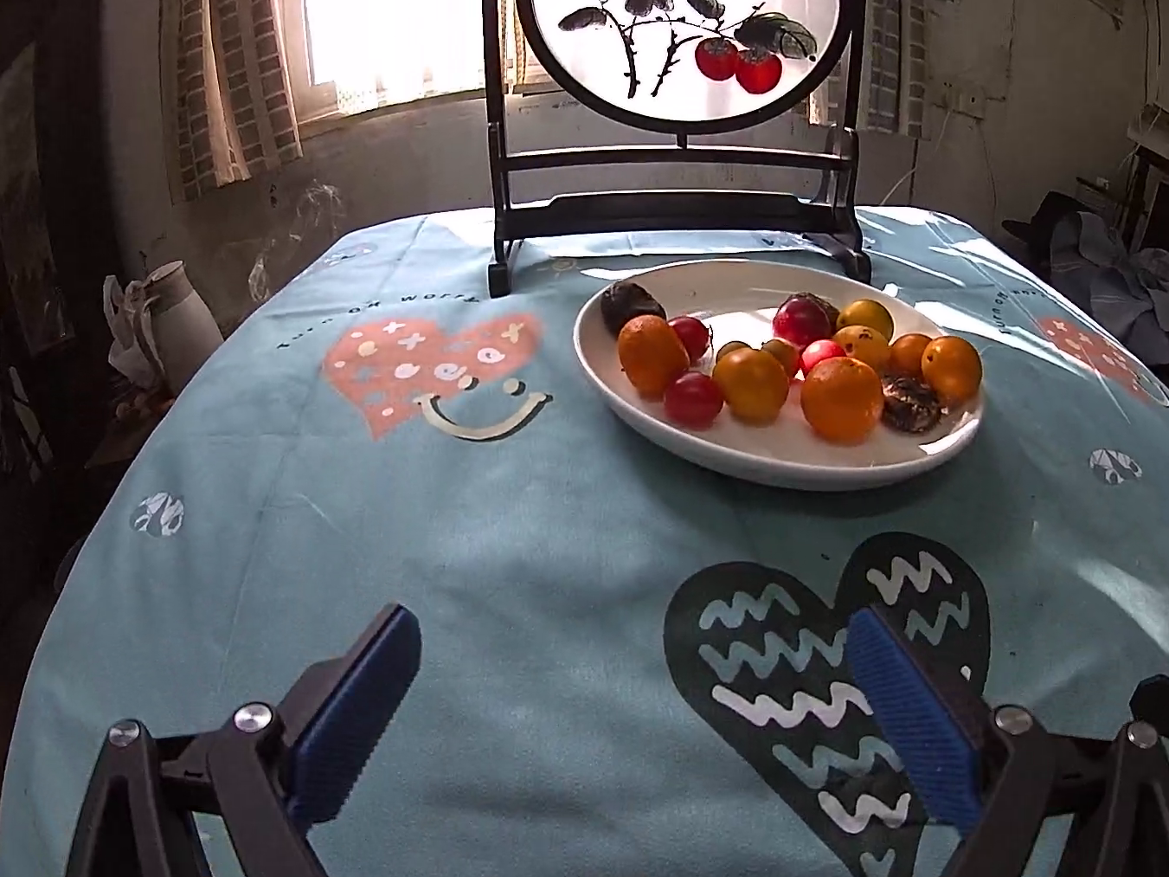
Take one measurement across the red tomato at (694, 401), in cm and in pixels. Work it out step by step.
Physical size ≈ 2.9 cm
Opposite edges: (670, 384), (716, 417)
Apparent size = √((716 − 670)² + (417 − 384)²) = 57 px
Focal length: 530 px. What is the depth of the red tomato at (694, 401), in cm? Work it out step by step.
Depth = focal length × physical size ÷ apparent size = 530 × 2.9 ÷ 57 = 27.0 cm
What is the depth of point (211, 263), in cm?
93.8
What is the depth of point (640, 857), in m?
0.133
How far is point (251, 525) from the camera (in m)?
0.223
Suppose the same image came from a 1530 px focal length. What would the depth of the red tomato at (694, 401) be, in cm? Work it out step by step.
Depth = focal length × physical size ÷ apparent size = 1530 × 2.9 ÷ 57 = 77.8 cm
